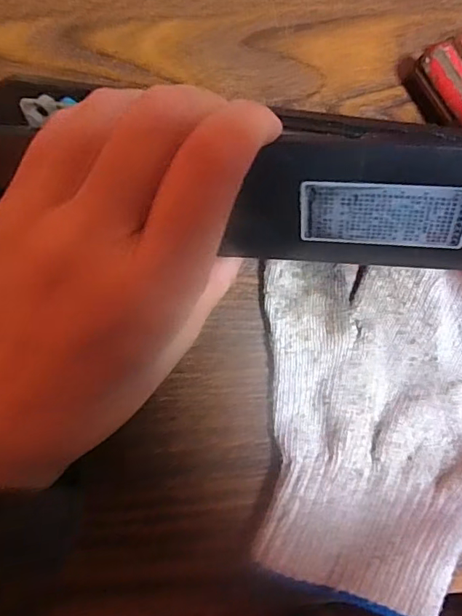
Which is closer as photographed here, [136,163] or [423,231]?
[136,163]

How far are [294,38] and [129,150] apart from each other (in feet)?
0.447

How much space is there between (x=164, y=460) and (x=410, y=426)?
0.104m

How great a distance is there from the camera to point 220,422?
0.218 m

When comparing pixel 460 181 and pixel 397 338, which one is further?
pixel 397 338

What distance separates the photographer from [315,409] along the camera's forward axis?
0.689ft

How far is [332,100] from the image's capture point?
0.216m

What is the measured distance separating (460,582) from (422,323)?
0.114 m

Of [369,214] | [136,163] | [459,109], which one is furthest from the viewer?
[459,109]

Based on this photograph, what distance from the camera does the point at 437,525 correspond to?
20.1 cm

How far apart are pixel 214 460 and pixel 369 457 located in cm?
6.4

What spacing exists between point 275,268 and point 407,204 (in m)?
0.071

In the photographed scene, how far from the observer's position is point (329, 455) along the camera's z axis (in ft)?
0.674

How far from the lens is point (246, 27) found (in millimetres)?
216

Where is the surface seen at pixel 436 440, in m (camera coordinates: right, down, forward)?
(0.087, 0.056, 0.208)

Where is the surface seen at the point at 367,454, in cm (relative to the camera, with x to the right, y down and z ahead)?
(5.7, 6.0, 20.6)

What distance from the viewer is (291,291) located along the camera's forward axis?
21.1 centimetres

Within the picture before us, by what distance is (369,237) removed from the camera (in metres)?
0.161

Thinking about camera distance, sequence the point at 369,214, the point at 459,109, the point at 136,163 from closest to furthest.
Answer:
the point at 136,163, the point at 369,214, the point at 459,109

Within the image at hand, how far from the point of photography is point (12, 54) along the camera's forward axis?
213 mm

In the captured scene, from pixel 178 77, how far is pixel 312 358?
0.441 feet

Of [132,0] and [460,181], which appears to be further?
[132,0]

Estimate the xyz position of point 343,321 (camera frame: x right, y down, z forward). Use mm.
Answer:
(47, 6, 207)
